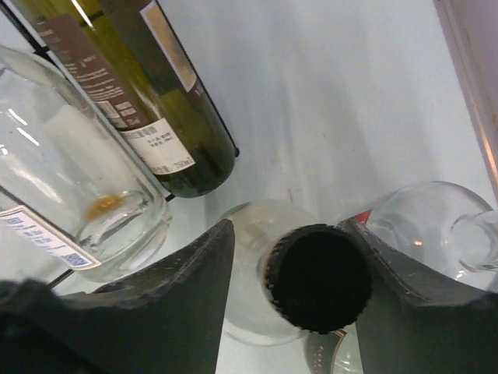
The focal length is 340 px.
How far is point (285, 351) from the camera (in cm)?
31.8
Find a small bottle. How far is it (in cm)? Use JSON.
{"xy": [49, 173], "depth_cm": 21.0}
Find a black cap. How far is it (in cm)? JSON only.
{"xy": [317, 276], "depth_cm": 8.8}
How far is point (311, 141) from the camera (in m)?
0.37
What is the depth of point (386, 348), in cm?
8.5
